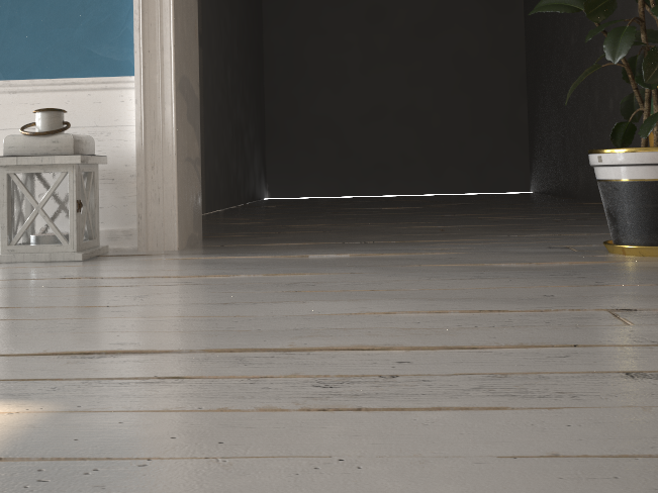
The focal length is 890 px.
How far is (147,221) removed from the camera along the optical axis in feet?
9.89

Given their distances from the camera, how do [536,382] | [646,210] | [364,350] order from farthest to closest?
[646,210], [364,350], [536,382]

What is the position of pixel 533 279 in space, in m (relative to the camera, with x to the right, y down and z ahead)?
(0.45, 0.07, 2.01)

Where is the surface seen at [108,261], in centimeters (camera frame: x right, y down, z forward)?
(-66, 4, 271)

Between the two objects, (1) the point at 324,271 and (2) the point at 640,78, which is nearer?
(1) the point at 324,271

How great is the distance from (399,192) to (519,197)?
5.77 feet

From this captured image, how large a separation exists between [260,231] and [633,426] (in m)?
3.06

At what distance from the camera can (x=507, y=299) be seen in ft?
5.63

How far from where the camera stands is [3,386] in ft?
3.68

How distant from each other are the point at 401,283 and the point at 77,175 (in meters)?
1.22

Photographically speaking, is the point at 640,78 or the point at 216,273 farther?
the point at 640,78

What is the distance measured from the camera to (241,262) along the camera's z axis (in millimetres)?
2602

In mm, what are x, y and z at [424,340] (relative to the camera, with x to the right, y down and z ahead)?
(137, 135, 1324)

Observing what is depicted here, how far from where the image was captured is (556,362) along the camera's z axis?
118 cm

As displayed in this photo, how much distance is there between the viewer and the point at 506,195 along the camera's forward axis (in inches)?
317

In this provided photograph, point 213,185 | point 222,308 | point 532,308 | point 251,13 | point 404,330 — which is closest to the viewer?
point 404,330

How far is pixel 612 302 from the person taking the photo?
1.65 metres

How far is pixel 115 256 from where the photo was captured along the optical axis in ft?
9.52

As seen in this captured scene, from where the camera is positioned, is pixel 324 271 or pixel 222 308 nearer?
pixel 222 308

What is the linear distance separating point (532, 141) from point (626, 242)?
6.33m

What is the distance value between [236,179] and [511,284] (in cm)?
530

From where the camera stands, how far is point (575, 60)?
6.62 metres

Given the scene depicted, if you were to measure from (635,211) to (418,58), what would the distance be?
262 inches
